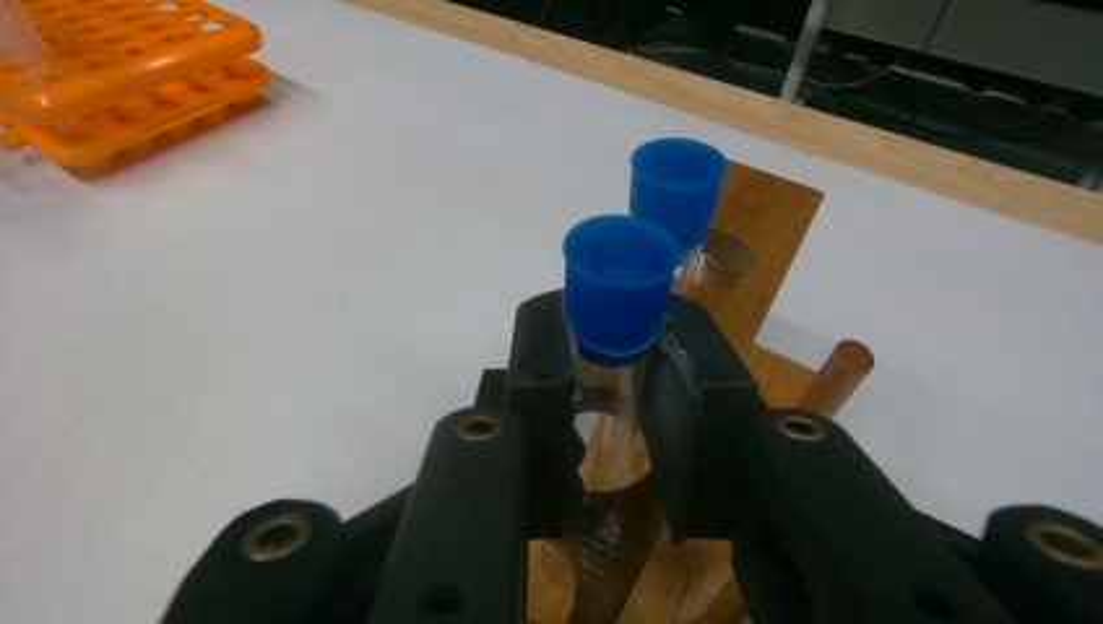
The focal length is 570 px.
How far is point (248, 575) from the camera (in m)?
0.05
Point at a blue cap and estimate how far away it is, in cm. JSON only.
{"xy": [623, 253], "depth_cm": 7.6}
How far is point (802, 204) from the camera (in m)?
0.16
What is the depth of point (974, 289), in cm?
25.8
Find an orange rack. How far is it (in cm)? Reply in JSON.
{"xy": [146, 74], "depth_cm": 28.5}
